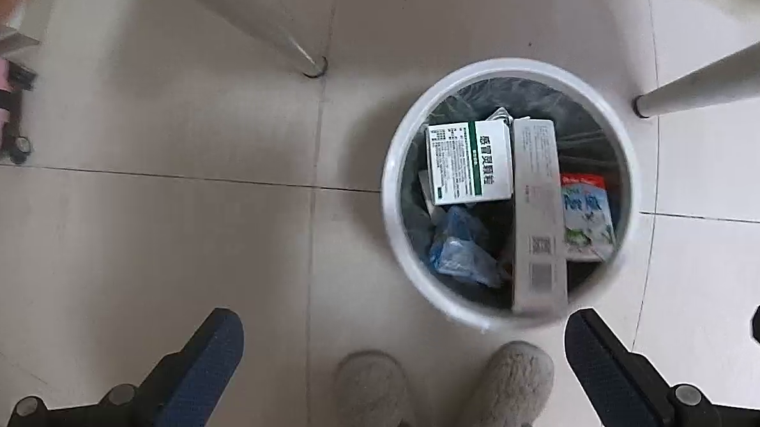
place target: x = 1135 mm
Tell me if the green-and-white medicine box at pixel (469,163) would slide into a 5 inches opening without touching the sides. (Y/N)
Y
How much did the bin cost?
Can't tell from the photo.
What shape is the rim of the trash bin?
Round.
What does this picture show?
A view looking down at a tiled floor with a bin holding boxes and wrappers, the tips of two fuzzy slippers and gripper fingers at the bottom edge.
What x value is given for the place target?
The place target's x value is 1135 mm.
